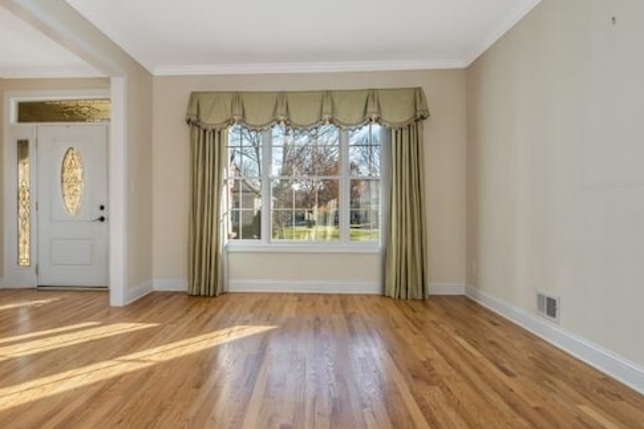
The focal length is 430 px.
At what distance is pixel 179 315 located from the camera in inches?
159

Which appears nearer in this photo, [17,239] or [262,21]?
[262,21]

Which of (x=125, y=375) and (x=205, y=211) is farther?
(x=205, y=211)

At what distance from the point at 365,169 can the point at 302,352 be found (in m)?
2.88

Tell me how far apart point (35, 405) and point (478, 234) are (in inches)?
167

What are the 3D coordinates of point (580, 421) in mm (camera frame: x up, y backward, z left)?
(-996, -2136, -1234)

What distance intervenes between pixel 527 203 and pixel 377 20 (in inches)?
83.8

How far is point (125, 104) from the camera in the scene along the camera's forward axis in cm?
446

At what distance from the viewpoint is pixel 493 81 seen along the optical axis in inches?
177

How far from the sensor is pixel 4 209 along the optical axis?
16.9 ft

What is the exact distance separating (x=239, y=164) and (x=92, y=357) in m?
3.08

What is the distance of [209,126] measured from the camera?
507 centimetres

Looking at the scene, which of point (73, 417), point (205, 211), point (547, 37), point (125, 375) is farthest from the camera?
point (205, 211)

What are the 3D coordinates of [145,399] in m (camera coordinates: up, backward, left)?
(-1.00, -2.22, 0.95)

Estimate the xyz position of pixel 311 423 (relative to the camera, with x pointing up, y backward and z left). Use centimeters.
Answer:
(-100, -202, 5)

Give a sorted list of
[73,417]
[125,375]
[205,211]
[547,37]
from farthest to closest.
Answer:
[205,211] > [547,37] > [125,375] > [73,417]

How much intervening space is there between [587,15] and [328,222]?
3215mm

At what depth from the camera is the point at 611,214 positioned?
2.78 metres

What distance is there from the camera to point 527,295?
12.4 feet

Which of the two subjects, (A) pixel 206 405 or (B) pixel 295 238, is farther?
(B) pixel 295 238

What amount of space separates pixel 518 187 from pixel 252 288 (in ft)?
10.3

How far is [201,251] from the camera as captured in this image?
16.5 ft

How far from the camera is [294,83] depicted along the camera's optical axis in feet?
17.2
